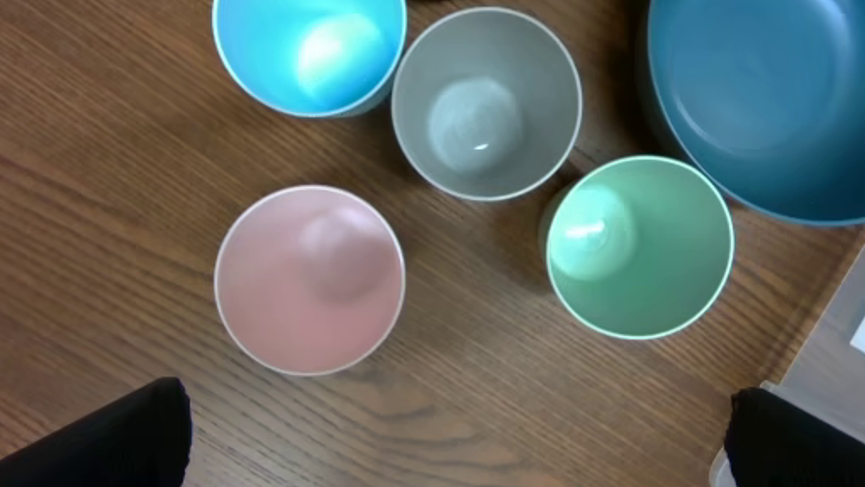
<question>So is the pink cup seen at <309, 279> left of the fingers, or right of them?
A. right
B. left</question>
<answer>B</answer>
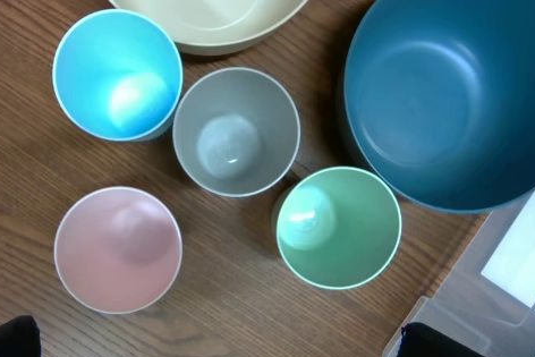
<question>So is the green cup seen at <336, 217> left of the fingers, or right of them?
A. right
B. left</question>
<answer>A</answer>
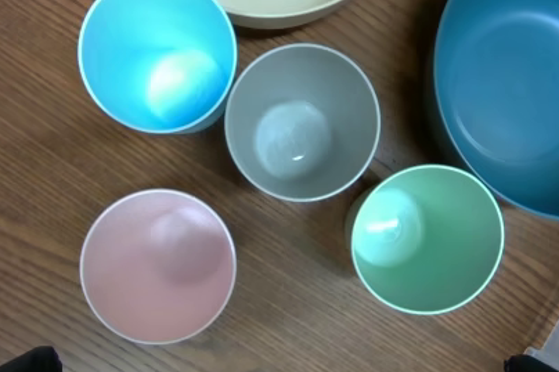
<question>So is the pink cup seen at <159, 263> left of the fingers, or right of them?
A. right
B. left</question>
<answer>B</answer>
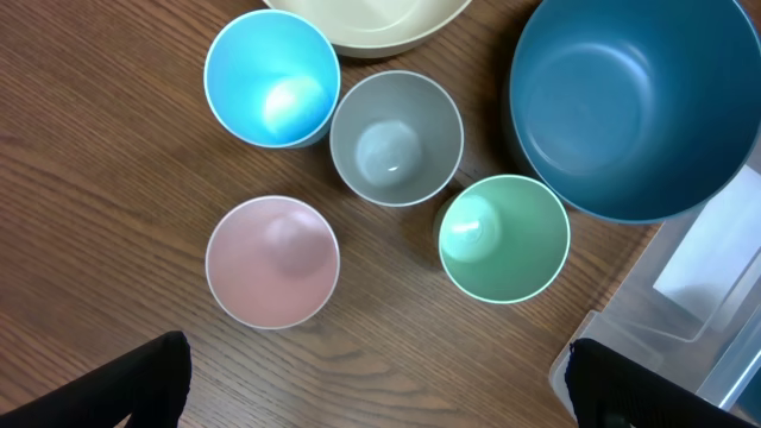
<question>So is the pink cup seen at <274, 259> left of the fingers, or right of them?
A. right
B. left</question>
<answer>B</answer>
